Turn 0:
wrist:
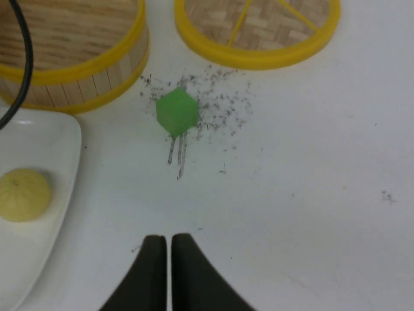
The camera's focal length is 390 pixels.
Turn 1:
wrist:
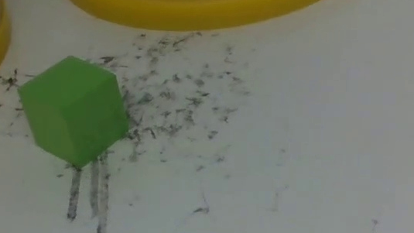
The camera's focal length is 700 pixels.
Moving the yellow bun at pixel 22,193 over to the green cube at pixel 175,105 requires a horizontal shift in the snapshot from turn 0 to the right.
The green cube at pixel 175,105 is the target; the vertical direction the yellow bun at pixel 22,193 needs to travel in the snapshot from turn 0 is up.
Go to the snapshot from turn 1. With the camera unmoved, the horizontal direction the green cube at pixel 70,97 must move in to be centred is right.
